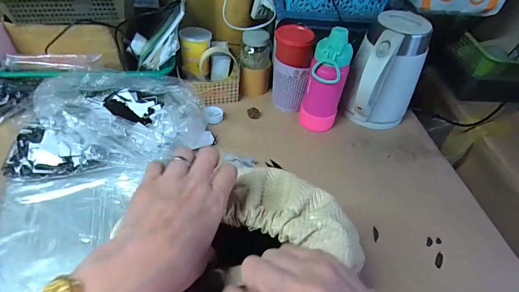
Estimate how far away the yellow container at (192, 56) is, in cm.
71.9
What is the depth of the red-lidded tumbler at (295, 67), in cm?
68.0
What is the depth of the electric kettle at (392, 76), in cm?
64.7
